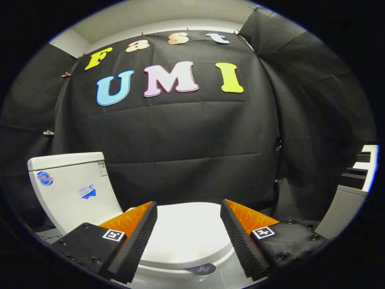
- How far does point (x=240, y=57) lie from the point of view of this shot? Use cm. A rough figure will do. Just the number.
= 76
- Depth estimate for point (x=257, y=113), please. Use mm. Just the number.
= 757
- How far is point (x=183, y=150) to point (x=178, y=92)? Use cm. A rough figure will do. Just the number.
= 40
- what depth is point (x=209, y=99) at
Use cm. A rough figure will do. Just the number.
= 73
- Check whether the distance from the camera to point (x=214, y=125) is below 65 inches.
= Yep
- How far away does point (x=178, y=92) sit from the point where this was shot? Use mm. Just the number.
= 726
